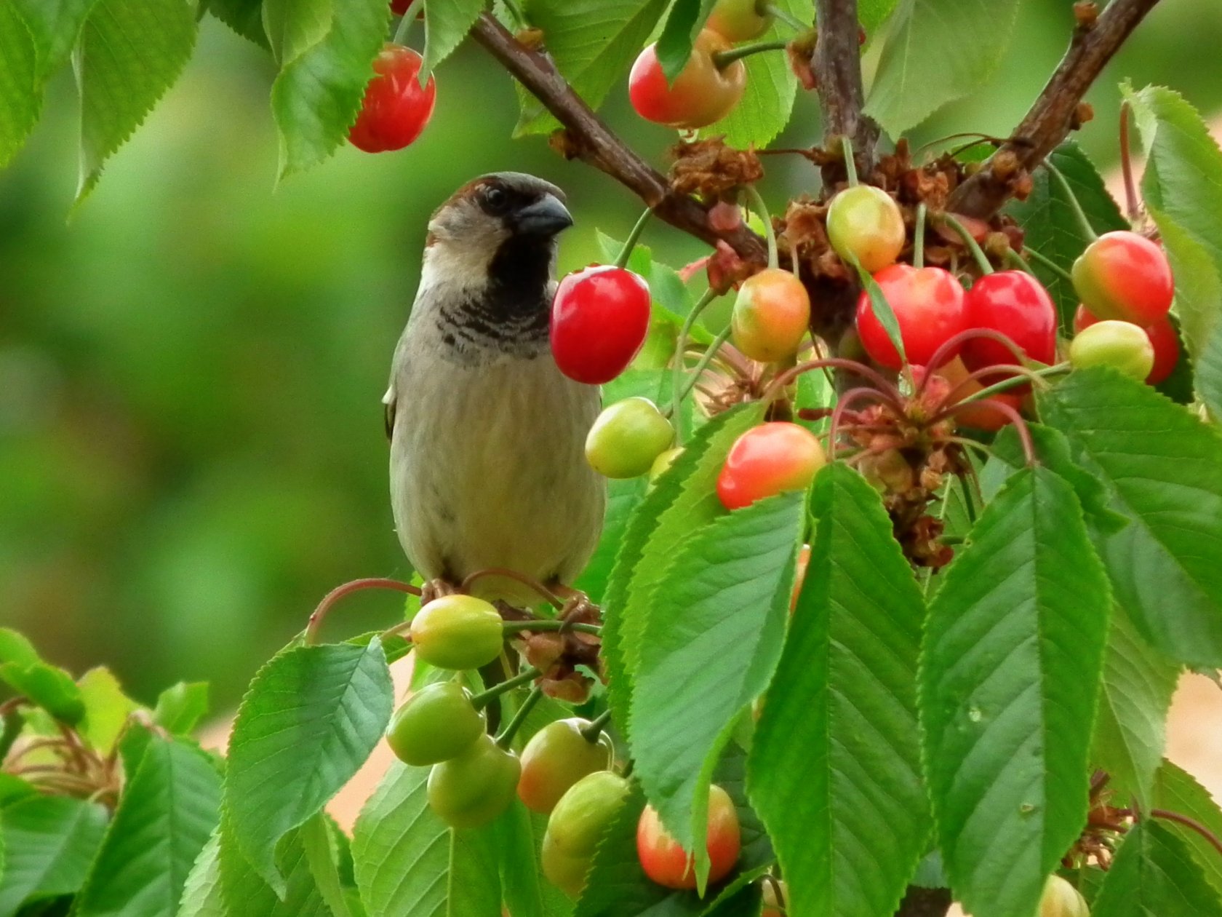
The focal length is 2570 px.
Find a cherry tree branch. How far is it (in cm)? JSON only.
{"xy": [606, 142], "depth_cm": 57.0}
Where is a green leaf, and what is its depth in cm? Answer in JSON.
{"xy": [711, 654], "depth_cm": 45.6}
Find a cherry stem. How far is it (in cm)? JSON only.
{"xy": [679, 362], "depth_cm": 54.4}
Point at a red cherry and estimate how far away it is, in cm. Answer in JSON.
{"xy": [599, 322], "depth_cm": 55.2}
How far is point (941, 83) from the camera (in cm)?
59.4
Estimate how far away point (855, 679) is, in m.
0.463
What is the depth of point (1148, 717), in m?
0.526
